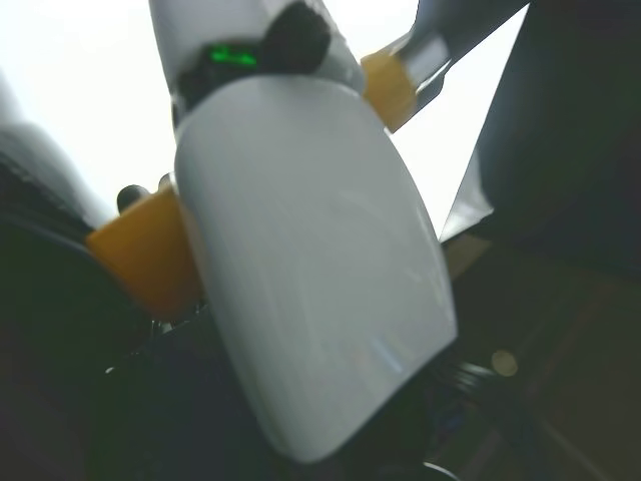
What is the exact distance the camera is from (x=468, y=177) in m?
0.654

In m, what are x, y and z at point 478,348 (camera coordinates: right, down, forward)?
(0.877, 0.472, 1.997)

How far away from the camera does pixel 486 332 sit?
2.023 m

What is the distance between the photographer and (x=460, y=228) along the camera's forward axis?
0.768 m

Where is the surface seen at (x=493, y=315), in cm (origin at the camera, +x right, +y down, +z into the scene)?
(99.5, 27.9, 205.1)

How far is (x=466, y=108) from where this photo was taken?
476 mm

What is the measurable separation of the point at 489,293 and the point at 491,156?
5.469 feet

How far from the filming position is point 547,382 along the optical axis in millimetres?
1847

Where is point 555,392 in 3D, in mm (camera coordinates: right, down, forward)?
(1248, 686, 1818)

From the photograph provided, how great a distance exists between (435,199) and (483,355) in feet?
5.389

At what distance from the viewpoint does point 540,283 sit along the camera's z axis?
2063mm

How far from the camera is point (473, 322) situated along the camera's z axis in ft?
6.748

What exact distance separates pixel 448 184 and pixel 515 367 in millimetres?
1699

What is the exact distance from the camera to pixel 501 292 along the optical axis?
2.092 metres

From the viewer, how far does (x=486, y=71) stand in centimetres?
43.6
